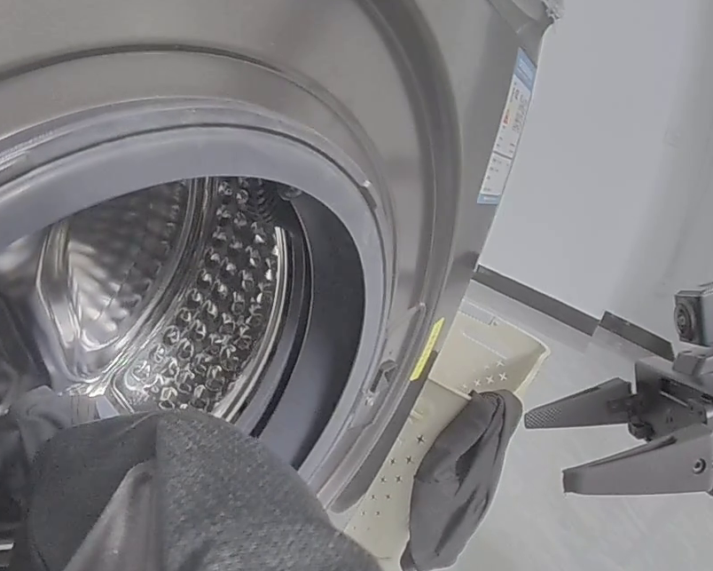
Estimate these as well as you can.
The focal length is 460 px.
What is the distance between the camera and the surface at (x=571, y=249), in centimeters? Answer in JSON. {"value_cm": 229}
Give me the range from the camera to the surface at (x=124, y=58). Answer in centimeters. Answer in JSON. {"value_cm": 10}
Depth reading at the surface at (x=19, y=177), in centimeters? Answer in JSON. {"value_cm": 9}
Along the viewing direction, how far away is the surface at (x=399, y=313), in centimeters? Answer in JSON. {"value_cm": 34}
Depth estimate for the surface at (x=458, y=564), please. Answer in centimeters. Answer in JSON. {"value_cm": 82}
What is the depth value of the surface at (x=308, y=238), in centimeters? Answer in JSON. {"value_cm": 27}
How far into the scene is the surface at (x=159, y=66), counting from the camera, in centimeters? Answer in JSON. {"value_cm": 11}
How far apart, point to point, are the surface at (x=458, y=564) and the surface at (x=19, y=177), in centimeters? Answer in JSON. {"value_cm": 95}
